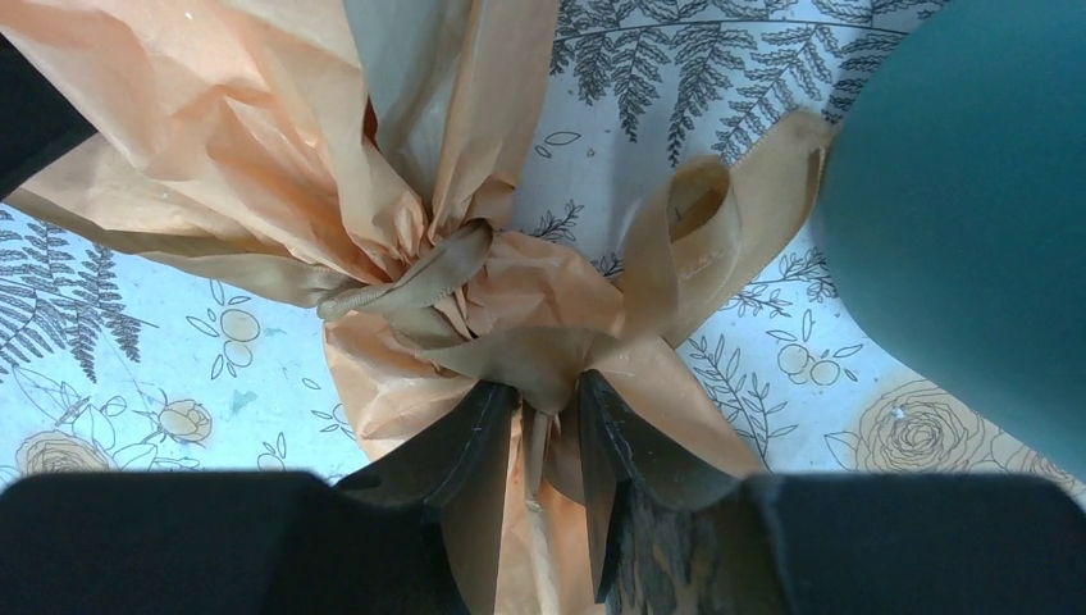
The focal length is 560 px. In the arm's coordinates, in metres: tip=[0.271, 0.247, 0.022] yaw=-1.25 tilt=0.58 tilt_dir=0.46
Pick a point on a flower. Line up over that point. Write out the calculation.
Flower: pixel (54, 451)
Spot straight below the gripper: (545, 381)
Gap right in the image ≈ -0.178 m
Gap up in the image ≈ -0.042 m
Image right, in the arm's axes = (cos(yaw), sin(yaw)) = (cos(-1.25), sin(-1.25)) = (0.315, -0.949)
Image up, in the arm's axes = (-sin(yaw), cos(yaw)) = (0.949, 0.315)
Move = gap right · image right + gap up · image up = -0.178 · (0.315, -0.949) + (-0.042) · (0.949, 0.315) = (-0.096, 0.156) m
New position = tip + move = (0.271, 0.247) + (-0.096, 0.156) = (0.175, 0.403) m
Length of the move = √((-0.096)² + 0.156²) = 0.183 m
Lined up before moving (within 0.02 m)? 0.183 ≥ 0.02, so no
